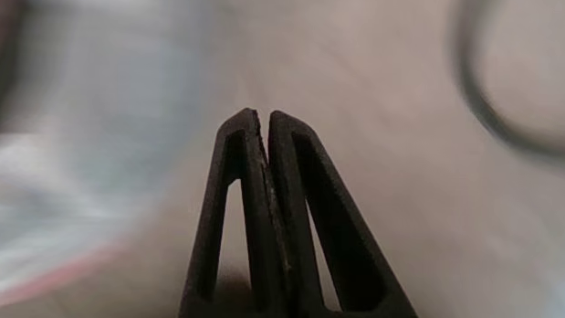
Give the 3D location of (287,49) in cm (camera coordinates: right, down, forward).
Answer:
(0.3, -9.3, 50.0)

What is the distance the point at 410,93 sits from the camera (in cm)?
53.0

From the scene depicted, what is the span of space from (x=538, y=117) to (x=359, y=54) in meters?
0.177

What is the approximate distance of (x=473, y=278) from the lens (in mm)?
663

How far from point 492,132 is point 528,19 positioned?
0.352 feet

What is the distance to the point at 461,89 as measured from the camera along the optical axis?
530mm

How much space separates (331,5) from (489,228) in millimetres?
297

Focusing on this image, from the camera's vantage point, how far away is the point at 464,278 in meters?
0.663

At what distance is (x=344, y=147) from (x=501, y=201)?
17.2cm

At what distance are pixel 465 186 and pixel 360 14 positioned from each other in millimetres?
213

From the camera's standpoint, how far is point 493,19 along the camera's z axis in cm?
49.4

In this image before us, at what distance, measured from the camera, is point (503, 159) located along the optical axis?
0.575 m

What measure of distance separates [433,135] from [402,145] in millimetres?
29

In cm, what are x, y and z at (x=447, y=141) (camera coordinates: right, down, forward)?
(15.1, -1.7, 56.0)

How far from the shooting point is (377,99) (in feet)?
1.742

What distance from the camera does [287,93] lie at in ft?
1.718

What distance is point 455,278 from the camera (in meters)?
0.663

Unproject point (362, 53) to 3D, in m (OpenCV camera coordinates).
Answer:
(0.067, -0.089, 0.506)
